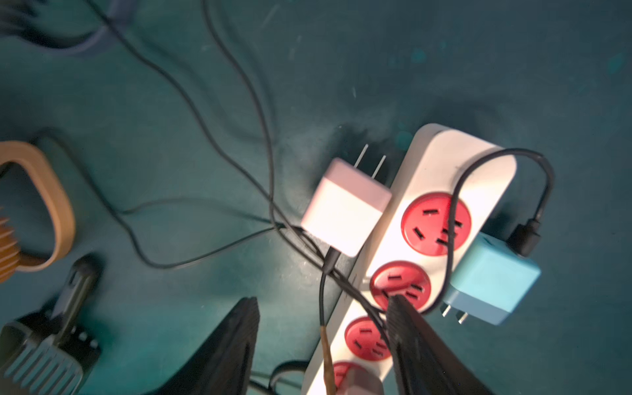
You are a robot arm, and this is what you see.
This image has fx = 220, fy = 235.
How far to go forward till I'm level with the orange desk fan? Roughly is fine. Use a full sentence. Answer: The approach depth from the fingertips to the orange desk fan is about 11 cm.
How far to go forward till I'm level with the pale pink plug adapter? Roughly is fine. Use a full sentence. Answer: The approach depth from the fingertips to the pale pink plug adapter is about 5 cm.
Is the orange desk fan to your left, gripper-wise? (Y/N) Answer: Y
I'm the arm. In my wrist camera, how far is the pale pink plug adapter above or below where I'm pointing? Roughly is fine. Use a full sentence. Answer: The gripper's vertical error to the pale pink plug adapter, expressed in its own frame, is 3 cm up.
